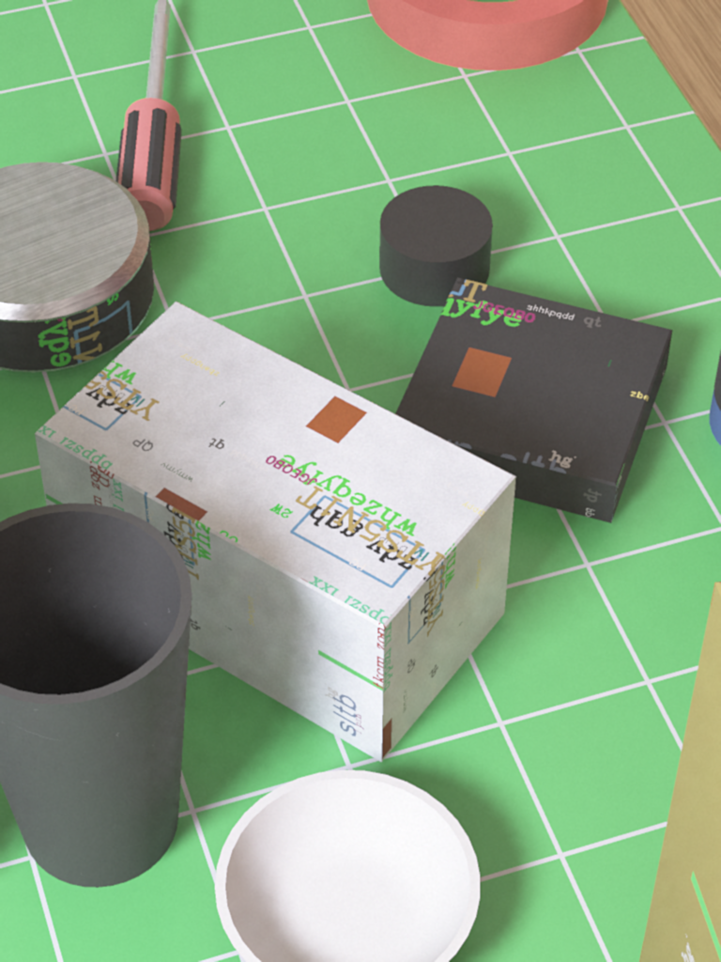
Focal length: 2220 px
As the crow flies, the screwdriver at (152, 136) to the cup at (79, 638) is 27.5 cm.
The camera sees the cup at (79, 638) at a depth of 66.9 cm.
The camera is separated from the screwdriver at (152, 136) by 87.4 cm.
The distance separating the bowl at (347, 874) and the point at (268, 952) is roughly 3.8 cm.
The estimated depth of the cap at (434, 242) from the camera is 83.4 cm.
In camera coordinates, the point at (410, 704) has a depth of 70.8 cm.
